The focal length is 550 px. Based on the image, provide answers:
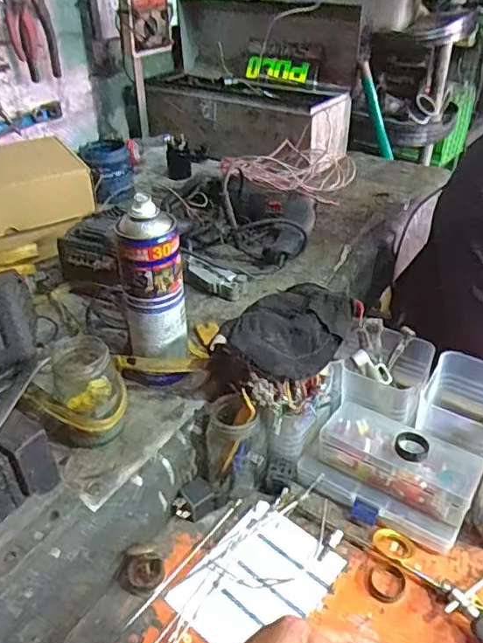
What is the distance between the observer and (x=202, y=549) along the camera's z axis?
1.854 feet

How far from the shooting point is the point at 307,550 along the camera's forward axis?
21.95 inches

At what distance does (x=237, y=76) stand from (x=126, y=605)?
1194 millimetres

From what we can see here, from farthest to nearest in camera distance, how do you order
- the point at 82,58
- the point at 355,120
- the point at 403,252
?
the point at 355,120
the point at 82,58
the point at 403,252

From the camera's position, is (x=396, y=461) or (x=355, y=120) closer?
(x=396, y=461)

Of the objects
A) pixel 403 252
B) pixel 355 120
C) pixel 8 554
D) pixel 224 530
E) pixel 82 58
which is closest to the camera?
pixel 8 554

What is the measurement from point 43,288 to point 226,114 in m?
0.621

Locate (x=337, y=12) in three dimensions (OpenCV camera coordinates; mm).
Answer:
(216, -697, 1203)

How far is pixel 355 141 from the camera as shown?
124.6 centimetres

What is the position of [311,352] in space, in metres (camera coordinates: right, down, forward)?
(0.075, 0.033, 0.593)

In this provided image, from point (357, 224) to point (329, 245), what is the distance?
0.309ft

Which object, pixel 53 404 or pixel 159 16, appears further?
pixel 159 16

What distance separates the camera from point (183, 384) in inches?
25.87

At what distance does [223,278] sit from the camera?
79.5 centimetres

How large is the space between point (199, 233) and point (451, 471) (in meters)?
0.555

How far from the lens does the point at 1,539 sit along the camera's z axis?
47.5cm

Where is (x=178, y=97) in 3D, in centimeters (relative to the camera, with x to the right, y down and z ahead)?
(-14.8, -52.4, 125.5)

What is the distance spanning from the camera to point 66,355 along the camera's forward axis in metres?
0.556

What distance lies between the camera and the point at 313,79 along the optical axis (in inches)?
49.86

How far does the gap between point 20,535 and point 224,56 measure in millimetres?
1182

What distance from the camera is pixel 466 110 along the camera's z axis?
1586 millimetres

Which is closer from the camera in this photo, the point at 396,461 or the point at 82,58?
the point at 396,461

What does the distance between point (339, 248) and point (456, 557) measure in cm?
50.5
